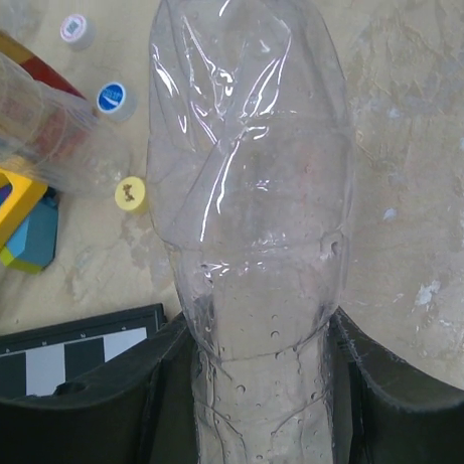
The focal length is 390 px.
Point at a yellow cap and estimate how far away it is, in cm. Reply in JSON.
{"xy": [132, 200], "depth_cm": 31.6}
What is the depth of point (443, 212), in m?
0.27
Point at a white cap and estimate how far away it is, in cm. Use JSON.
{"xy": [78, 30], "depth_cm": 36.4}
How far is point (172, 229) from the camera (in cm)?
8.4
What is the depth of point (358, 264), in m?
0.27
